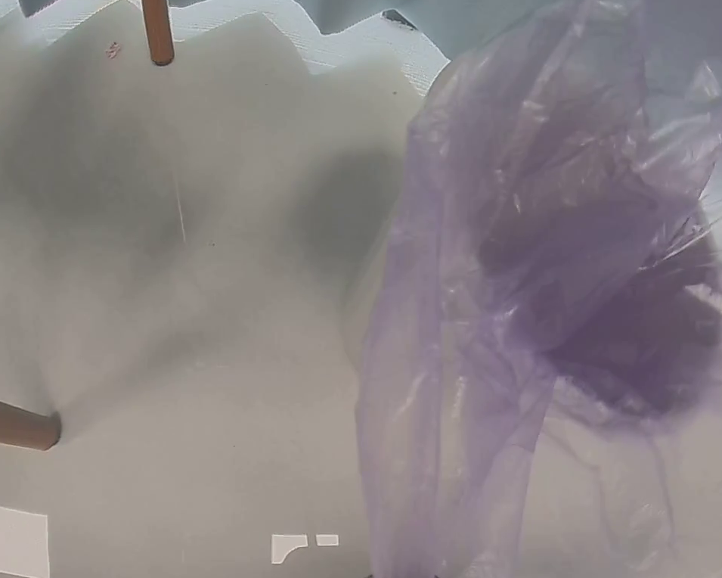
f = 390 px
Camera-to-spot at pixel [226, 123] range? Measure in cm. Leave out the unit. 42.3
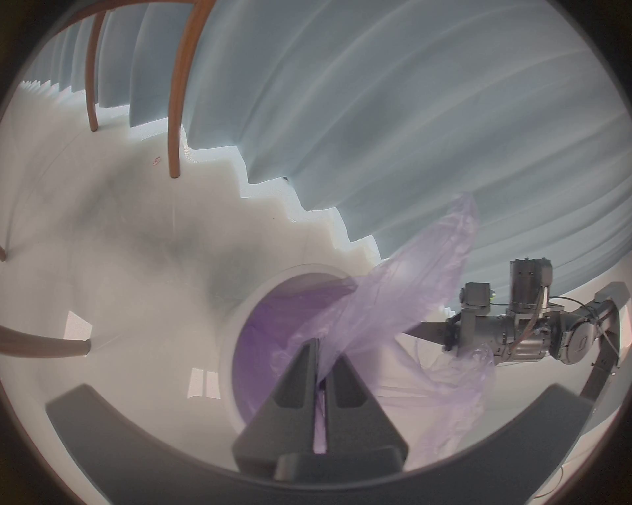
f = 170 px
Camera-to-spot at pixel [405, 120] range? Measure in cm. Leave out the unit. 25.1
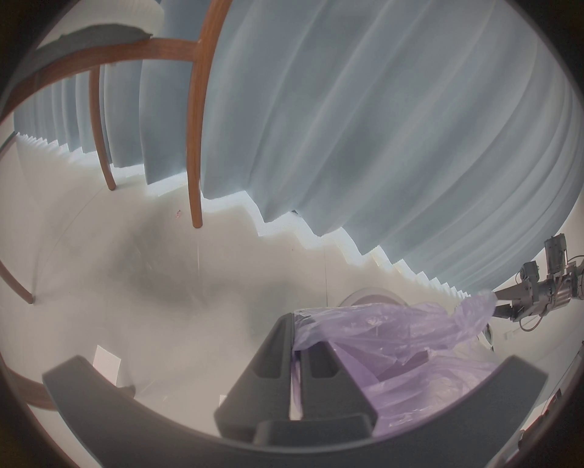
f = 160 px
Camera-to-spot at pixel [278, 141] range? Measure in cm. Leave out the unit. 35.3
